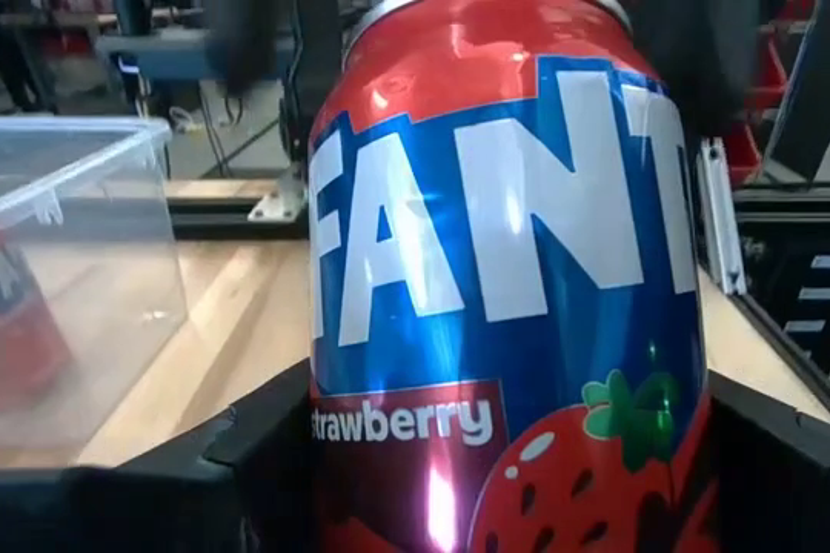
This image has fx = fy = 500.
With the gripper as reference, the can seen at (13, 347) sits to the left.
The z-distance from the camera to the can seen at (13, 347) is 23.8 centimetres.
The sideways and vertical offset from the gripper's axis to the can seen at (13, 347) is 22.3 centimetres left and 5.6 centimetres down.
